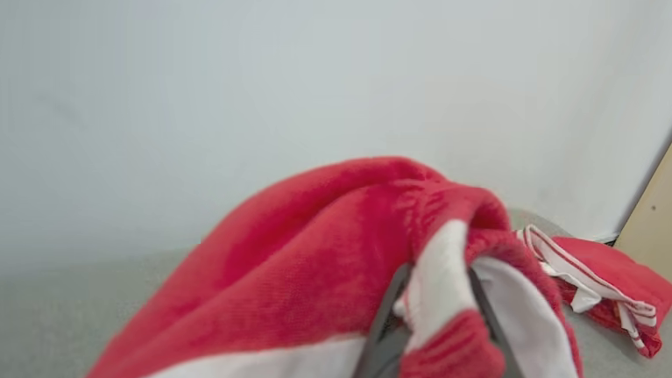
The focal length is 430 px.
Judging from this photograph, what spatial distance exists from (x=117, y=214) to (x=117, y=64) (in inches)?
6.77

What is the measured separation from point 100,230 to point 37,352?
29.3 centimetres

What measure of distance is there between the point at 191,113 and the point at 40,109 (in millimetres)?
141

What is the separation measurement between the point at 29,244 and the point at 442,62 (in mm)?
601

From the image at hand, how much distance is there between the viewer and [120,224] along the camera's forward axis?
0.571 m

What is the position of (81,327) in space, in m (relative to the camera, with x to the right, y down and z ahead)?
(-0.169, 0.094, 0.313)

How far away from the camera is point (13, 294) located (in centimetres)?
34.0

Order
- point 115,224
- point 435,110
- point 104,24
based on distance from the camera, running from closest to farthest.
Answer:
1. point 104,24
2. point 115,224
3. point 435,110

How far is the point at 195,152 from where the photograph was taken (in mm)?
582

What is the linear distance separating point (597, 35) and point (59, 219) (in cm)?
97.2

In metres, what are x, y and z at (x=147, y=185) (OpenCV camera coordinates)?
(-0.221, -0.001, 0.570)

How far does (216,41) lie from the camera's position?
21.42 inches

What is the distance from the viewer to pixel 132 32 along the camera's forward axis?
0.503m

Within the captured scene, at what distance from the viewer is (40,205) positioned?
523 mm

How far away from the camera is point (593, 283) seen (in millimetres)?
391

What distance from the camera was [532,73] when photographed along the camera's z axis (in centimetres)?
81.6

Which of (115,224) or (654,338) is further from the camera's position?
(115,224)

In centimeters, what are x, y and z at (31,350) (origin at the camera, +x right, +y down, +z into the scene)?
(-18.6, 10.0, 28.9)

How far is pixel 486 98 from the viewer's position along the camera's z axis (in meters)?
0.788

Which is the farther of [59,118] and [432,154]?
[432,154]

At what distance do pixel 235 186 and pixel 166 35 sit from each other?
19.6 centimetres

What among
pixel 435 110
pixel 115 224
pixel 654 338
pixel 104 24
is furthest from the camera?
pixel 435 110
